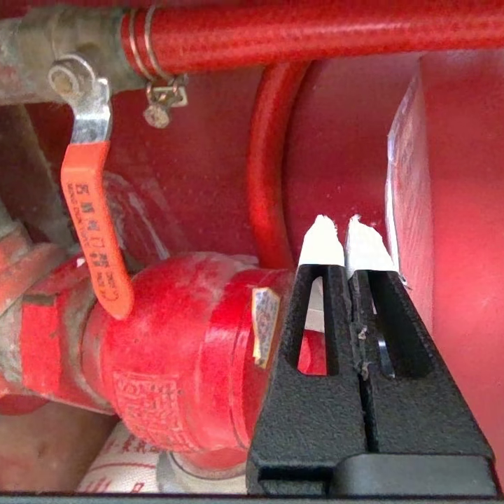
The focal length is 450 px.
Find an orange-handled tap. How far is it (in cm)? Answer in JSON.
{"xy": [85, 92], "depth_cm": 16.1}
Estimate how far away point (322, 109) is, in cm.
24.1
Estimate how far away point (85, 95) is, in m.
0.163
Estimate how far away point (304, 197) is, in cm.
26.9
